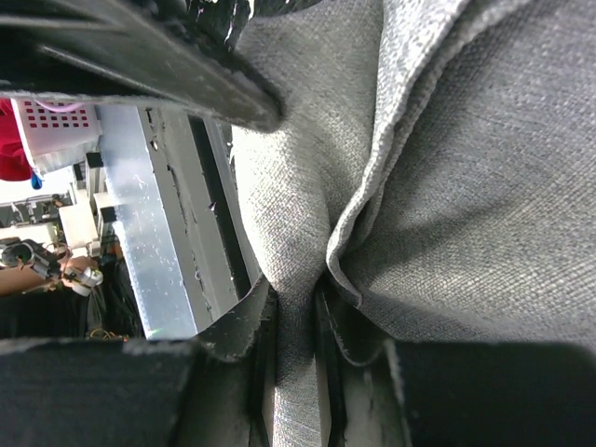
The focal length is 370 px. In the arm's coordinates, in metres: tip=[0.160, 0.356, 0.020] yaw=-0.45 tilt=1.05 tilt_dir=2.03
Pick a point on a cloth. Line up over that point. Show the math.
Cloth: pixel (425, 171)
Where the gripper would land: (312, 270)
Offset right in the picture ≈ 0.053 m
Offset up in the picture ≈ 0.048 m
Picture right, in the arm's axes = (cos(yaw), sin(yaw)) = (cos(-0.45), sin(-0.45)) = (0.900, -0.435)
Picture up, in the arm's axes = (-sin(yaw), cos(yaw)) = (0.435, 0.900)
Move = offset right × picture right + offset up × picture up = 0.053 × (0.900, -0.435) + 0.048 × (0.435, 0.900) = (0.069, 0.020) m
New position = tip + move = (0.160, 0.356) + (0.069, 0.020) = (0.229, 0.376) m
Distance to move = √(0.069² + 0.020²) = 0.072 m
Already lined up (within 0.02 m)? 0.072 ≥ 0.02, so no
